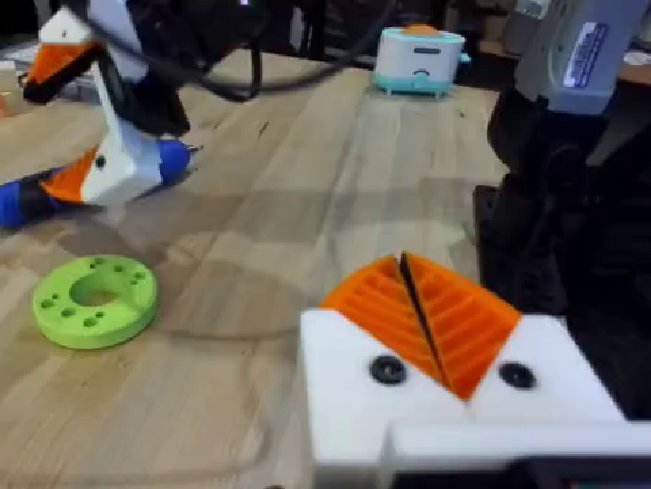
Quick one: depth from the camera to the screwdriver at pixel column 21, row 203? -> The screwdriver at pixel column 21, row 203 sits about 0.416 m away.
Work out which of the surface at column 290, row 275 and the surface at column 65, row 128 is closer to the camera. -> Looks like the surface at column 290, row 275.
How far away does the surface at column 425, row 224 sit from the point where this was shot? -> The depth is 0.528 m.
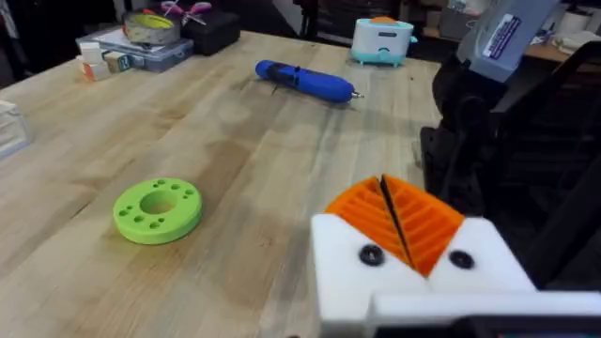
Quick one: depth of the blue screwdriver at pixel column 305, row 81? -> The blue screwdriver at pixel column 305, row 81 sits about 0.637 m away.
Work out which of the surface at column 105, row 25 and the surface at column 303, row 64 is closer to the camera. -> Looks like the surface at column 303, row 64.
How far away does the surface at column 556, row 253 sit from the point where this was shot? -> The depth is 0.254 m.
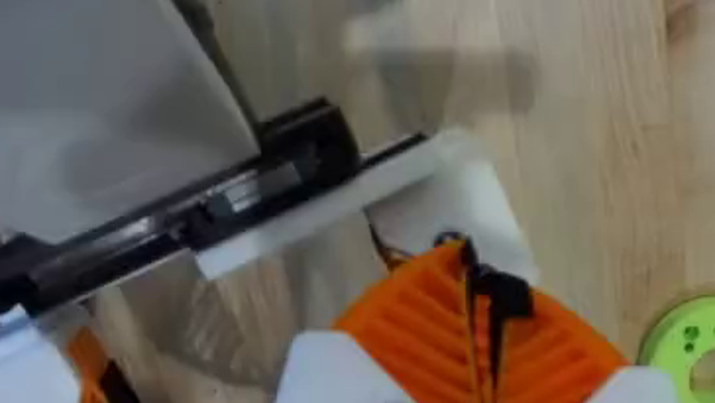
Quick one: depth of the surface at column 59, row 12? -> The surface at column 59, row 12 sits about 0.124 m away.
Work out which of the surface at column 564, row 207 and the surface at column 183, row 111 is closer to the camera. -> Looks like the surface at column 183, row 111.
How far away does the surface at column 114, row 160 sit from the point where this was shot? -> The depth is 0.169 m.
